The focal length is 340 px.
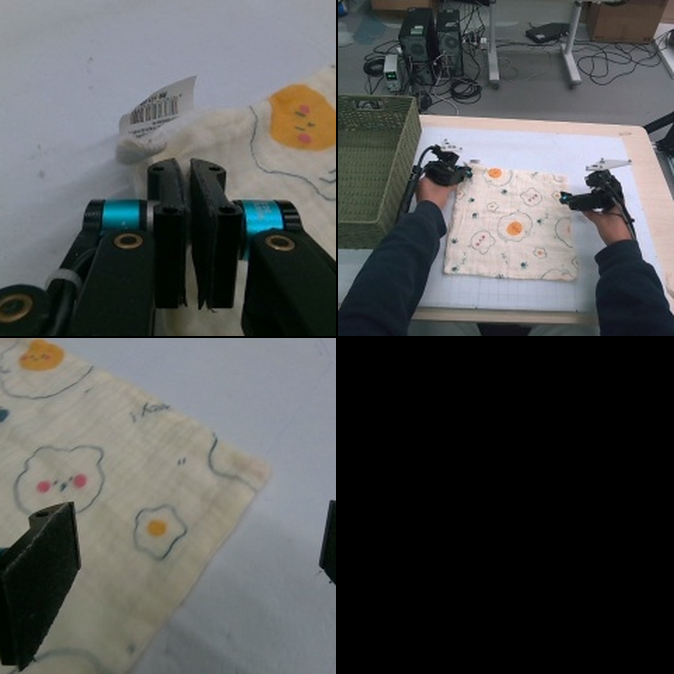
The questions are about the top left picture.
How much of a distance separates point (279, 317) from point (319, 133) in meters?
0.104

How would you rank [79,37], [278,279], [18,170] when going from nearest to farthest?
[278,279] → [18,170] → [79,37]

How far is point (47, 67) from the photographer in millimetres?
148

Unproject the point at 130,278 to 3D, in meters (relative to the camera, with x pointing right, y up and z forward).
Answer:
(-0.007, -0.020, 0.060)

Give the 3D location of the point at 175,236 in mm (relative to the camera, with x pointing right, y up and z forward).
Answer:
(2, -16, 78)

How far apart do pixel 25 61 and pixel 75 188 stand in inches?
2.79

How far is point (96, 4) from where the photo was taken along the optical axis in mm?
176

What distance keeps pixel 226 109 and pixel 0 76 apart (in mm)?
99

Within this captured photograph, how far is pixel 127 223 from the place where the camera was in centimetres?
8.1

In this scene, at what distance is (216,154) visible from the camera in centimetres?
12.0

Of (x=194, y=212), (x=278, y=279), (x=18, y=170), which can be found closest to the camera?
(x=278, y=279)

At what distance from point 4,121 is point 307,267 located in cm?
11.9

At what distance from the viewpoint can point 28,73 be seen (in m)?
0.145

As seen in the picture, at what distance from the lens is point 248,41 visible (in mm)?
173

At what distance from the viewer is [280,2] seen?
7.68 inches

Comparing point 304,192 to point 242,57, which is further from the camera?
point 242,57

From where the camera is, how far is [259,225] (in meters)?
0.080

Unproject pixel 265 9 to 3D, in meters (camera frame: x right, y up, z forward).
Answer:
(0.054, 0.088, 0.189)

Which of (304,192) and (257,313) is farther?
(304,192)

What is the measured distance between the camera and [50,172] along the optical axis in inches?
4.75

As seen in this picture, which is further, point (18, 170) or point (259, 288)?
point (18, 170)

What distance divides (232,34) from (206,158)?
3.46 inches

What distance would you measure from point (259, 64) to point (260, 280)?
0.405 ft
